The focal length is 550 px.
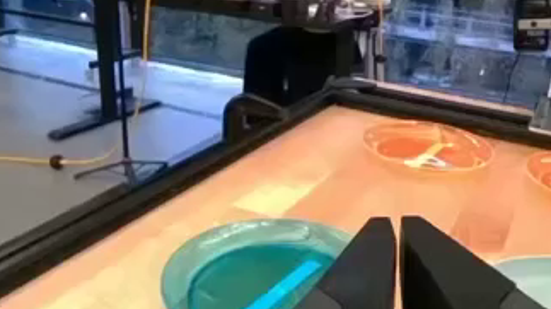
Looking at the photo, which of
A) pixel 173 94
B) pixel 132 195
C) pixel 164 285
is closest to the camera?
pixel 164 285

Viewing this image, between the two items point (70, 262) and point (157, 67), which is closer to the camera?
point (70, 262)

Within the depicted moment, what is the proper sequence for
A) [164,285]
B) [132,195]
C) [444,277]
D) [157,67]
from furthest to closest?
1. [157,67]
2. [132,195]
3. [164,285]
4. [444,277]

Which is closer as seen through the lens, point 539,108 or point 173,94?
point 539,108

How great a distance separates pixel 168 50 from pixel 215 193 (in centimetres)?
364.8

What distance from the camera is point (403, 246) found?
91 mm

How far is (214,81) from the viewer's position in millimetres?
3747

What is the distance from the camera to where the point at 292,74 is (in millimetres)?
2581

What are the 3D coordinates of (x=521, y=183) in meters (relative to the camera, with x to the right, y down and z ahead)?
(0.268, 0.032, 0.576)

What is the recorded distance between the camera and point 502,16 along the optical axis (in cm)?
312.2

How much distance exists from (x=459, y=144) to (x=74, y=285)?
0.464 meters

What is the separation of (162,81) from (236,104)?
10.132 ft

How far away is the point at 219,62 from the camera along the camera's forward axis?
3.870 metres

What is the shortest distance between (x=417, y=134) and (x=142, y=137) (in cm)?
224.2

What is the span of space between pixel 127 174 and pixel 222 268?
2067 millimetres

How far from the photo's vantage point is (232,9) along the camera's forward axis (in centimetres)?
216.1

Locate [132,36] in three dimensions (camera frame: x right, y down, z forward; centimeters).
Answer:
(-76.2, -63.9, 307.8)

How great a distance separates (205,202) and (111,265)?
0.115m

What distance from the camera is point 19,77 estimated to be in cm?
359.7

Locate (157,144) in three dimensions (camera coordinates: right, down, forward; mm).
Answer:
(-545, -51, 2696)

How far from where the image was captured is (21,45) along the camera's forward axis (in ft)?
14.330

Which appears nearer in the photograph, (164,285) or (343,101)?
(164,285)

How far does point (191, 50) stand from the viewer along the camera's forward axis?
155.12 inches
